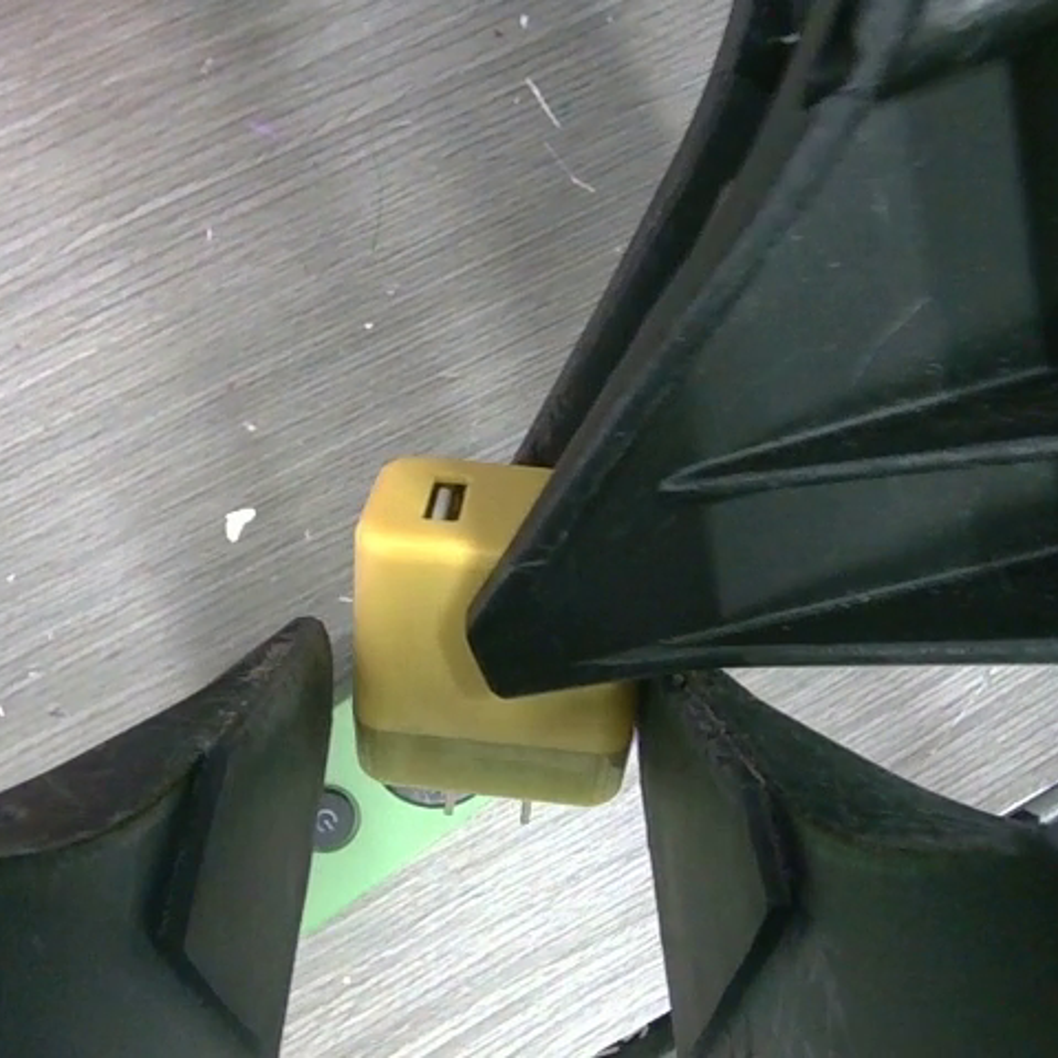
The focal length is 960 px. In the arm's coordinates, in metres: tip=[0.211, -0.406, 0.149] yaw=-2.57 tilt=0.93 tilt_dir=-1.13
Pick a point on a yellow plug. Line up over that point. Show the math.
Yellow plug: at (457, 739)
Spot straight below the gripper: (477, 649)
Gap right in the image ≈ -0.005 m
Gap up in the image ≈ -0.012 m
Image right, in the arm's axes = (cos(yaw), sin(yaw)) = (cos(-2.57), sin(-2.57)) = (-0.841, -0.541)
Image up, in the arm's axes = (-sin(yaw), cos(yaw)) = (0.541, -0.841)
Move = gap right · image right + gap up · image up = -0.005 · (-0.841, -0.541) + (-0.012) · (0.541, -0.841) = (-0.002, 0.013) m
Target = tip + move = (0.211, -0.406) + (-0.002, 0.013) = (0.209, -0.393) m
Distance to move = √((-0.002)² + 0.013²) = 0.013 m
Lined up before moving (within 0.02 m)? 0.013 < 0.02, so yes
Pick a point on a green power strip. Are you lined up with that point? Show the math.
Green power strip: at (380, 825)
Spot straight below the gripper: (477, 649)
Gap right in the image ≈ -0.009 m
Gap up in the image ≈ -0.053 m
Image right, in the arm's axes = (cos(yaw), sin(yaw)) = (cos(-2.57), sin(-2.57)) = (-0.841, -0.541)
Image up, in the arm's axes = (-sin(yaw), cos(yaw)) = (0.541, -0.841)
Move = gap right · image right + gap up · image up = -0.009 · (-0.841, -0.541) + (-0.053) · (0.541, -0.841) = (-0.021, 0.049) m
Target = tip + move = (0.211, -0.406) + (-0.021, 0.049) = (0.190, -0.357) m
Distance to move = √((-0.021)² + 0.049²) = 0.053 m
Lined up (within 0.02 m)? 0.053 ≥ 0.02, so no
